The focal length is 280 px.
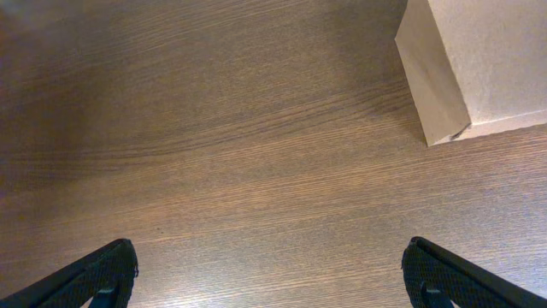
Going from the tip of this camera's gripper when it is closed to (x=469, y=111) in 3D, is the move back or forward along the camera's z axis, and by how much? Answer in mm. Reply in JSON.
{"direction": "forward", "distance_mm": 105}

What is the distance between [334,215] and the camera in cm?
30.7

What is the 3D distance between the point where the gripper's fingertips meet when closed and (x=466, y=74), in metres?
0.20

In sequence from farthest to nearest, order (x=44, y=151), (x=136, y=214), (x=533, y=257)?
(x=44, y=151)
(x=136, y=214)
(x=533, y=257)

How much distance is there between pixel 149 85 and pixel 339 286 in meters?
0.35

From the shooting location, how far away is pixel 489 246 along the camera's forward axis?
0.27 m

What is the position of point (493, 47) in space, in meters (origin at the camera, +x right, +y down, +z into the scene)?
(0.162, -0.080, 0.204)

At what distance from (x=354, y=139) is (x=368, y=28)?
139 millimetres

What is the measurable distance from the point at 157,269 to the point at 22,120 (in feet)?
1.09

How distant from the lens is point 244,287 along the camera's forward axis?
1.033ft

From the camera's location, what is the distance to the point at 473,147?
0.946 ft

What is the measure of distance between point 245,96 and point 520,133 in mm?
302

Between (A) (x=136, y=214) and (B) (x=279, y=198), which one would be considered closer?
(B) (x=279, y=198)

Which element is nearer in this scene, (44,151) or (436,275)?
(436,275)

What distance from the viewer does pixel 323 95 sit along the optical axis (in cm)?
33.2

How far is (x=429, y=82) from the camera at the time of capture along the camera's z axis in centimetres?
25.7

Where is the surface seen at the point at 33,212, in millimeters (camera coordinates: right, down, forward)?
(-348, 83, 396)

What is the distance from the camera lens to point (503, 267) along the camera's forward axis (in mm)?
265

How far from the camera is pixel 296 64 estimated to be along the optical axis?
0.35 metres

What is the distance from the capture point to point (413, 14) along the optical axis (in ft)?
0.85

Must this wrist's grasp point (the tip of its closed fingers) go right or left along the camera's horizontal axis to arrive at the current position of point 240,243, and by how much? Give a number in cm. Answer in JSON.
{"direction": "left", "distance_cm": 3.9}

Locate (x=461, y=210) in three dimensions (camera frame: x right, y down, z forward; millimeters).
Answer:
(191, 56, 281)

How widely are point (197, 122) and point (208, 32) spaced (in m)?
0.13

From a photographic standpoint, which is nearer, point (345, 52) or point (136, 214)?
point (345, 52)

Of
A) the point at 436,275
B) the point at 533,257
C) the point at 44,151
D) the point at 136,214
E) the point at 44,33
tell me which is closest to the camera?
the point at 436,275

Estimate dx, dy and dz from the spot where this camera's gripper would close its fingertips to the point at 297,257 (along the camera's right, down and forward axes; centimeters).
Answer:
(2.7, 8.0, 21.3)

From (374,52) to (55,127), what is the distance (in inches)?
18.32
